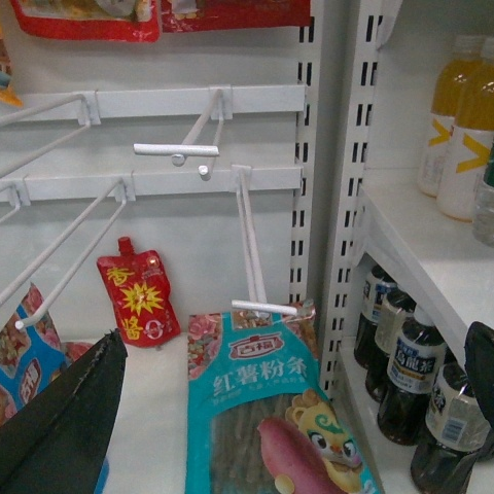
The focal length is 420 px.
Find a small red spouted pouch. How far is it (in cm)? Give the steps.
Pixel: (138, 298)
Edges: (111, 301), (168, 281)
Span in the image = sqrt((168 - 111)^2 + (301 - 281)^2) = 60 px
Real span: about 9.0 cm
Depth = focal length * real span / span in the image = 420 * 9.0 / 60 = 63.0 cm
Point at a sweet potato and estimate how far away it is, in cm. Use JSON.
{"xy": [267, 422], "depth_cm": 46.1}
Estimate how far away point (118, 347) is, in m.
0.096
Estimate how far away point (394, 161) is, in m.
0.558
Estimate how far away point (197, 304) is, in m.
0.647
